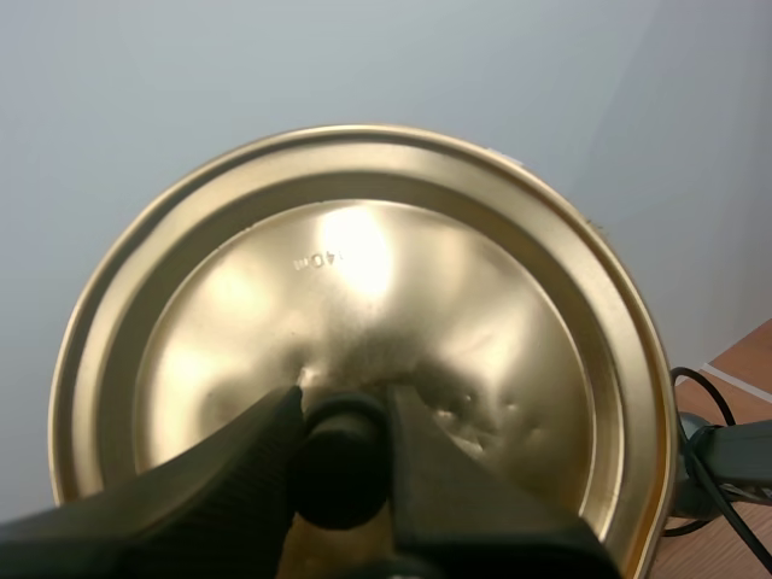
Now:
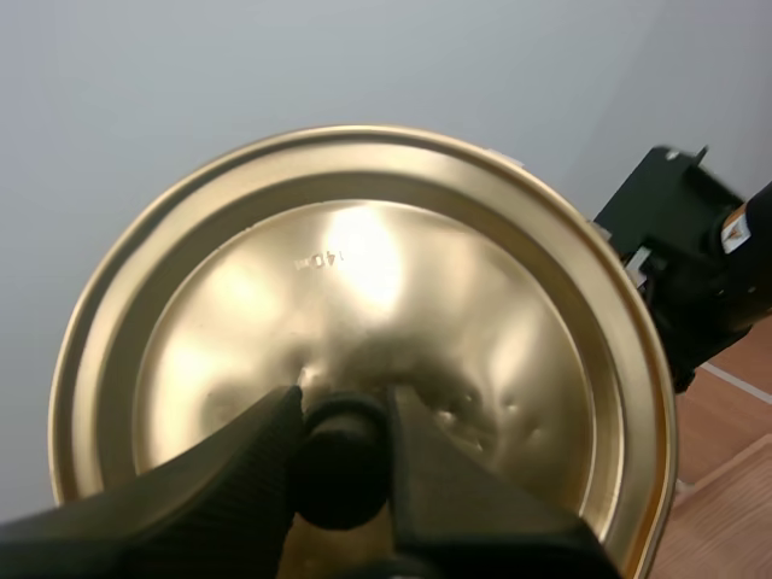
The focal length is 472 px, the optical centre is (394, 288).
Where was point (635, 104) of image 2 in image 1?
[630, 123]
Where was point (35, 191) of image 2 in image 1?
[77, 229]
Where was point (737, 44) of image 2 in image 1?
[726, 62]
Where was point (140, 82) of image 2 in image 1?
[168, 128]
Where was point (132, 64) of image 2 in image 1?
[161, 112]
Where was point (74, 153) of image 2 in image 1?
[110, 194]
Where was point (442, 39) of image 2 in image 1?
[441, 74]
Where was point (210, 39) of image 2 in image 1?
[230, 86]
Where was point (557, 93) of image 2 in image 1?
[554, 117]
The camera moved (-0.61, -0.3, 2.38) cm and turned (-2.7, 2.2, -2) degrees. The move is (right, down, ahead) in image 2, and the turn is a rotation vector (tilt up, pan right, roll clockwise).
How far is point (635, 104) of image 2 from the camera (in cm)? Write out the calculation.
Same point in image 1: (630, 123)
Lens distortion: small
With the camera's turn undone = (630, 123) rotated by (2.7, -2.2, 2) degrees = (618, 109)
Shift in x = 618 - 635 = -17 px
Pixels from centre = 618 - 394 = 224 px
Depth = (focal length · move right - pixels from centre · move ahead) / shift = (472 · (-0.61) - 224 · 2.38) / (-17) = (-287.92 - 533.12) / (-17) = -821.04 / (-17) = 48.3 cm
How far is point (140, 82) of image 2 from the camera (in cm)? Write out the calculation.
Same point in image 1: (168, 128)
Lens distortion: small
With the camera's turn undone = (168, 128) rotated by (2.7, -2.2, 2) degrees = (147, 91)
Shift in y = 91 - 82 = 9 px, too small to triangulate
Estimated depth ≈ 33.4 cm
